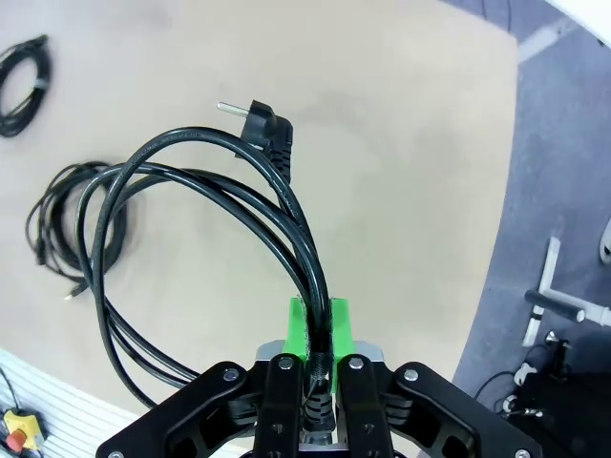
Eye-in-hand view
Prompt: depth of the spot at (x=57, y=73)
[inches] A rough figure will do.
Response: Approximately 13 in.

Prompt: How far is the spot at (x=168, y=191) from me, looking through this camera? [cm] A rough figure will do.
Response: Roughly 35 cm.

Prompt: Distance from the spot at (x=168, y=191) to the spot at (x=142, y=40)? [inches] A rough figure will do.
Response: Straight line: 8 in.

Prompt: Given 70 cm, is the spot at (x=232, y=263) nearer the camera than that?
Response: Yes

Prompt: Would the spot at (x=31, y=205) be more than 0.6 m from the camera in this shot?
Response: No

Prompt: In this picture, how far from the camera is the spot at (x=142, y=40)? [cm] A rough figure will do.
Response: Looks like 33 cm.

